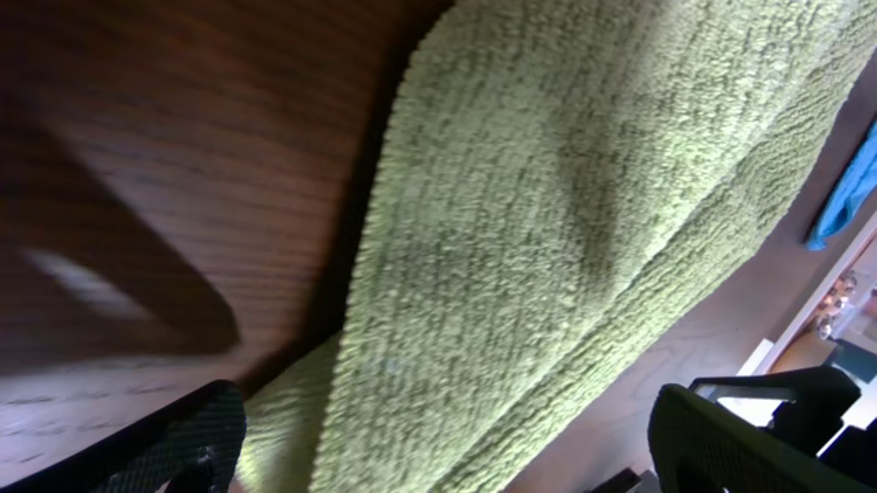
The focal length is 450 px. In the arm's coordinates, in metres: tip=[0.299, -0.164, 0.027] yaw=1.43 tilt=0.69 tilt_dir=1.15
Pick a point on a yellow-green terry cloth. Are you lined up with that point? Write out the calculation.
Yellow-green terry cloth: at (610, 123)
Spot straight below the gripper: (416, 381)
Gap right in the image ≈ 0.061 m
Gap up in the image ≈ 0.044 m
Image right, in the arm's axes = (cos(yaw), sin(yaw)) = (cos(1.43), sin(1.43)) = (0.140, 0.990)
Image up, in the arm's axes = (-sin(yaw), cos(yaw)) = (-0.990, 0.140)
Move = gap right × image right + gap up × image up = 0.061 × (0.140, 0.990) + 0.044 × (-0.990, 0.140) = (-0.035, 0.067) m
Target = tip + move = (0.299, -0.164) + (-0.035, 0.067) = (0.264, -0.097) m
Length of the move = √((-0.035)² + 0.067²) = 0.076 m
Lined up (within 0.02 m)? 0.076 ≥ 0.02, so no
